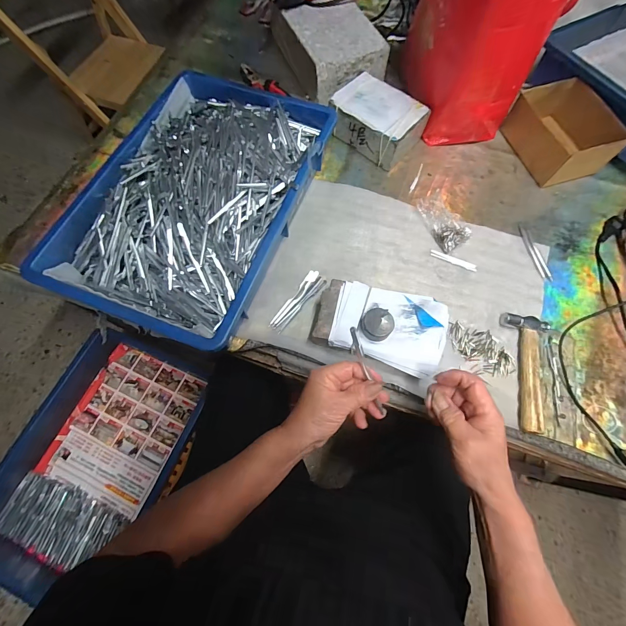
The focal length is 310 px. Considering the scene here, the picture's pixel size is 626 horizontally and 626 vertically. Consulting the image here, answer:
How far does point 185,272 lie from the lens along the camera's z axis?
17.24 inches

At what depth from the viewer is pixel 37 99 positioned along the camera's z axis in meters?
1.121

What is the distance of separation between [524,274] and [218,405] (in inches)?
22.08

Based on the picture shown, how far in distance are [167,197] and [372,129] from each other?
0.334 metres

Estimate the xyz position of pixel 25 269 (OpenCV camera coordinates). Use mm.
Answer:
(-355, -53, 381)

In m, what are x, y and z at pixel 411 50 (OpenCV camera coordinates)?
(0.172, -0.460, 0.542)

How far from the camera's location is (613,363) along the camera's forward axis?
0.426m

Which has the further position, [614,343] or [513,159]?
[513,159]

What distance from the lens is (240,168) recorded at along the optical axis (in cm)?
44.7

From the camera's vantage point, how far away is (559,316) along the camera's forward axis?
1.473 feet

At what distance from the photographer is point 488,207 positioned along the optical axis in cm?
51.5

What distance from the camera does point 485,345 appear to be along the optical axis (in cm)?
43.4

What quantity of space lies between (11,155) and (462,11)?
52.46 inches

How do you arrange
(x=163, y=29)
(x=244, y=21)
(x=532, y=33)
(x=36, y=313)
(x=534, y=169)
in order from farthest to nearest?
(x=163, y=29)
(x=36, y=313)
(x=244, y=21)
(x=534, y=169)
(x=532, y=33)

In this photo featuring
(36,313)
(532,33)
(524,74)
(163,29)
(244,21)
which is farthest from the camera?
(163,29)

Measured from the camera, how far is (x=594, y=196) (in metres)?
0.524

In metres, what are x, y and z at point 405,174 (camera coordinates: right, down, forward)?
(0.162, -0.241, 0.538)

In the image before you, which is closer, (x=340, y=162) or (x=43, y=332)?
(x=340, y=162)

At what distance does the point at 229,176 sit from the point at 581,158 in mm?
543

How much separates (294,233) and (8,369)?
96.7cm

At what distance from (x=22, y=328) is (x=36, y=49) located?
0.748 m

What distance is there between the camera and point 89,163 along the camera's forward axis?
1.751 ft

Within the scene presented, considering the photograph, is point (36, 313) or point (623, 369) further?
point (36, 313)
